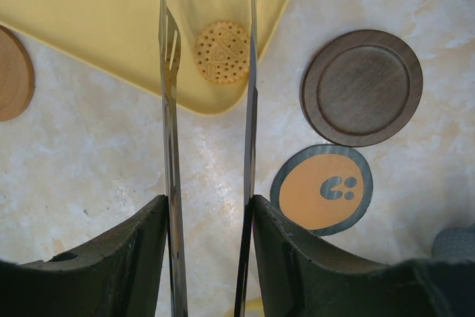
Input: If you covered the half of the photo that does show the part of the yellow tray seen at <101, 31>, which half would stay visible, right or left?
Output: Right.
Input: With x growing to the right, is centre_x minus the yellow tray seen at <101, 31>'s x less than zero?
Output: No.
